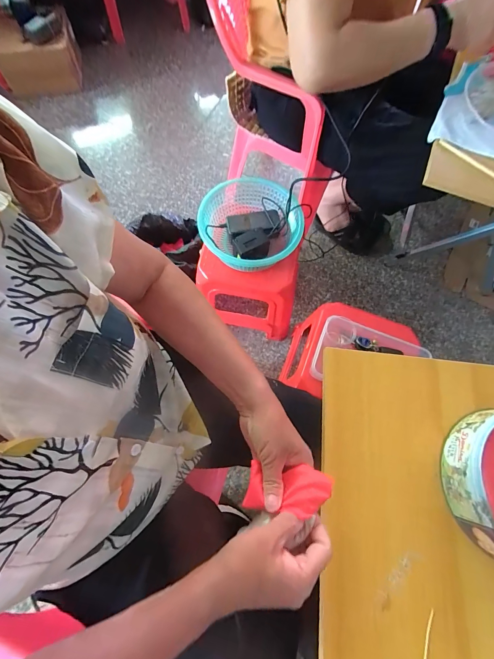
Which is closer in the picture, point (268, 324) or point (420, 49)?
point (420, 49)

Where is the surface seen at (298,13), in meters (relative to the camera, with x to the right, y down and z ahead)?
(0.088, -0.540, 0.522)

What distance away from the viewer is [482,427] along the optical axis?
372 mm

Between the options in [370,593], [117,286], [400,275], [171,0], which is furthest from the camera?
[171,0]

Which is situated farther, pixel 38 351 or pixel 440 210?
pixel 440 210

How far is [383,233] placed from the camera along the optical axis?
1.139 metres

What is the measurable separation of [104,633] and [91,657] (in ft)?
0.052

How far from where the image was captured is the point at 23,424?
0.210 meters

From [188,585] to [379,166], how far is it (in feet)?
2.810

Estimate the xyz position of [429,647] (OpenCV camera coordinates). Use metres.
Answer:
(0.206, 0.359, 0.345)

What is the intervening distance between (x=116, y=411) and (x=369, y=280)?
1.018m

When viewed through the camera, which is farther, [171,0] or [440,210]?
[171,0]

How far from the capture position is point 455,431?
413 mm

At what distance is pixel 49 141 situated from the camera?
0.214m

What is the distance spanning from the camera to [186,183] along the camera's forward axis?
1226 millimetres

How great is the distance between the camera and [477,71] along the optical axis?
2.074 feet

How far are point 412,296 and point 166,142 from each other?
46.95 inches

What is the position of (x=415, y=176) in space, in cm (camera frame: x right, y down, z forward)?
(38.8, -35.1, 70.4)

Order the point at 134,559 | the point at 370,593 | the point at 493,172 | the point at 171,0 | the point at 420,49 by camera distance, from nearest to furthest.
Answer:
1. the point at 370,593
2. the point at 134,559
3. the point at 420,49
4. the point at 493,172
5. the point at 171,0

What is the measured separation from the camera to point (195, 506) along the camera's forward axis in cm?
53.7

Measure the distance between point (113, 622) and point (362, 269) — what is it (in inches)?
43.68

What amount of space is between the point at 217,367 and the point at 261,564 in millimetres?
197

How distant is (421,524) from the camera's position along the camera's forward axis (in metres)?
0.384
